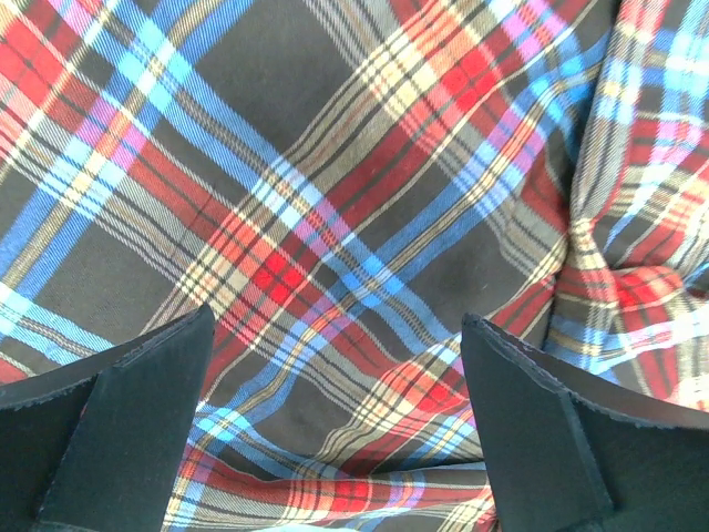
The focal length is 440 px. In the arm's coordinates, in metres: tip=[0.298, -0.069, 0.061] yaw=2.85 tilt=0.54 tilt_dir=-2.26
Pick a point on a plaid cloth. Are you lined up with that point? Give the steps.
Plaid cloth: pixel (350, 174)
Going straight down, the gripper lands at: (315, 266)
Offset right in the image ≈ 0.016 m
Offset up in the image ≈ 0.040 m
Image right, in the arm's axes = (cos(yaw), sin(yaw)) = (cos(2.85), sin(2.85)) = (-0.958, 0.287)
Image up, in the arm's axes = (-sin(yaw), cos(yaw)) = (-0.287, -0.958)
Move = offset right × image right + offset up × image up = 0.016 × (-0.958, 0.287) + 0.040 × (-0.287, -0.958) = (-0.027, -0.034) m
Target = tip + move = (0.298, -0.069) + (-0.027, -0.034) = (0.271, -0.103) m
Length of the move = √((-0.027)² + (-0.034)²) = 0.043 m
Lined up (within 0.02 m)? 0.043 ≥ 0.02, so no
